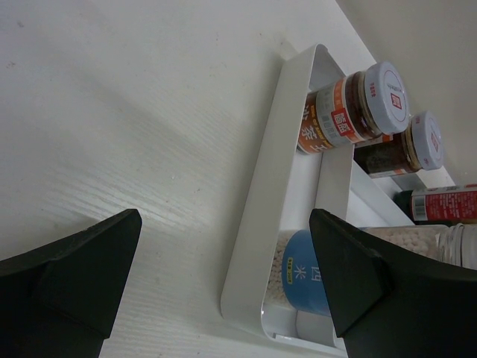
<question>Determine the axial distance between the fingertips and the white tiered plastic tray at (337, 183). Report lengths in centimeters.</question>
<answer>10.7</answer>
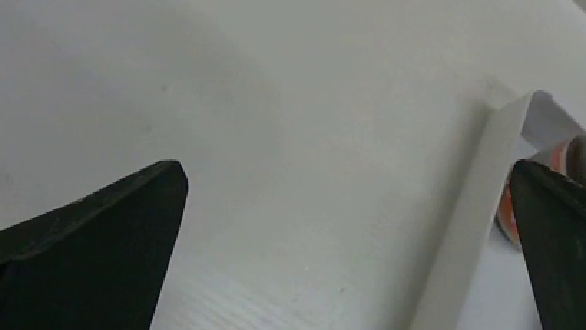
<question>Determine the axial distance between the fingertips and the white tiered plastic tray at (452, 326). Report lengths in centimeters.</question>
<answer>1.0</answer>
